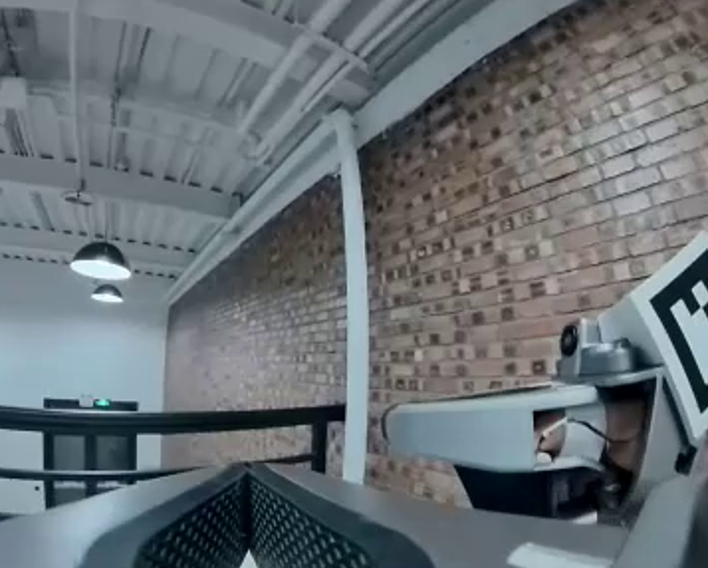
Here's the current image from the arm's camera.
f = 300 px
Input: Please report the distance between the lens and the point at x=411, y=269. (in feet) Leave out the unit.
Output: 5
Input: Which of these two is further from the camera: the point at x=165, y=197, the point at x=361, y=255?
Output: point at x=165, y=197
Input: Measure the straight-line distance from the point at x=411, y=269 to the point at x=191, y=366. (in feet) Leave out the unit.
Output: 12
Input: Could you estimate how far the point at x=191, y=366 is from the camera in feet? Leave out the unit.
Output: 12
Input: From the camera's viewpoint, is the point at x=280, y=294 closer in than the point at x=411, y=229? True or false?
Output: false
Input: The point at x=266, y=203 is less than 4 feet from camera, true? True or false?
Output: false
